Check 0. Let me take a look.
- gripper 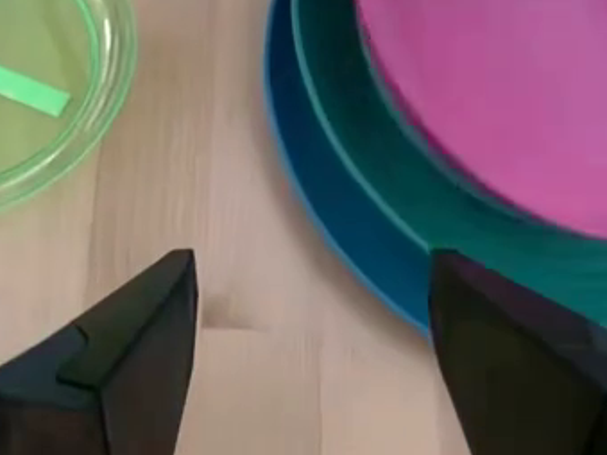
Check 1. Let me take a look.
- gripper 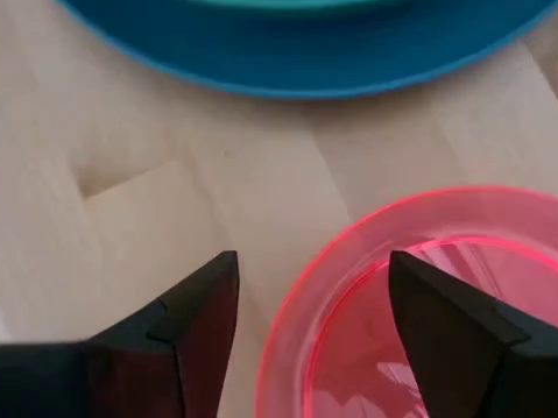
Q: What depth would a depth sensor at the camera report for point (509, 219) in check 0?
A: 24.4 cm
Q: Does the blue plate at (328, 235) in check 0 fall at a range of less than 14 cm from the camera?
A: No
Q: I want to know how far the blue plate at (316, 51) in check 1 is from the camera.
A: 14.5 cm
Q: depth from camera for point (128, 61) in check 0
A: 24.9 cm
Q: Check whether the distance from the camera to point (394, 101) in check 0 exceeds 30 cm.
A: No
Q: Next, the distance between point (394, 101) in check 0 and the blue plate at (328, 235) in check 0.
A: 5.7 cm
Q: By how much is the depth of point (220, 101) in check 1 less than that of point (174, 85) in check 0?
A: 9.3 cm
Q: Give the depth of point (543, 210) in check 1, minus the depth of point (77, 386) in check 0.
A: 8.3 cm
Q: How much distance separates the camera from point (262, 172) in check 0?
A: 24.8 cm
